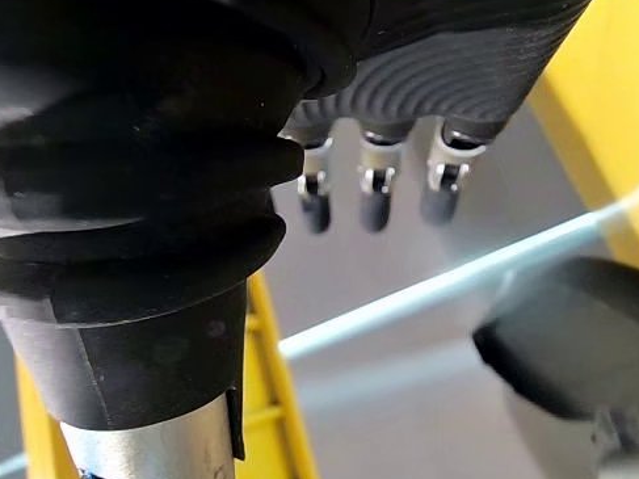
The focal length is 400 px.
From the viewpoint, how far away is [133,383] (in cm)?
7.6

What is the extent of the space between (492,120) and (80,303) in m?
0.114

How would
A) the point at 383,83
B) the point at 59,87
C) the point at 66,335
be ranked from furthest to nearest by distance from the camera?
the point at 383,83, the point at 66,335, the point at 59,87

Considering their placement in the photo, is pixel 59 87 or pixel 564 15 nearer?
pixel 59 87

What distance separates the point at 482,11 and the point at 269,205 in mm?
54

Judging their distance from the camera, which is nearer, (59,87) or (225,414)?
(59,87)

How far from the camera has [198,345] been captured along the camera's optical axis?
0.079 metres

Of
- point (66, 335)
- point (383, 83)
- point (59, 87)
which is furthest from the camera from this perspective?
point (383, 83)

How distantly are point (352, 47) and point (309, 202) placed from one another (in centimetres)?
10.3

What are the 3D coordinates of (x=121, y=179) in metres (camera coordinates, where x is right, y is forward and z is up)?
(-0.027, 0.054, 0.008)

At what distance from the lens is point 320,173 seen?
16.7 centimetres

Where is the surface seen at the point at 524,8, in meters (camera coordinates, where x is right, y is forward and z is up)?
(0.039, 0.079, 0.044)

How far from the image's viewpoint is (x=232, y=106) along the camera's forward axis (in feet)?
0.207

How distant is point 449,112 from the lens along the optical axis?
0.363 feet

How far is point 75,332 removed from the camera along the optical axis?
7.0 centimetres

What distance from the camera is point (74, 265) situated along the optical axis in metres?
0.062

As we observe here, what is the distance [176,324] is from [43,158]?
0.123 ft

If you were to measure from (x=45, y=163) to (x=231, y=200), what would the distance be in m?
0.026

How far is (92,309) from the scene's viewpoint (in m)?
0.061

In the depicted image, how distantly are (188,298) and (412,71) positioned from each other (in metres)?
0.069

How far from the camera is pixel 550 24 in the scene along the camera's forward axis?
0.275 feet

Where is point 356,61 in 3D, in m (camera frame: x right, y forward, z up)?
(0.007, 0.081, 0.035)
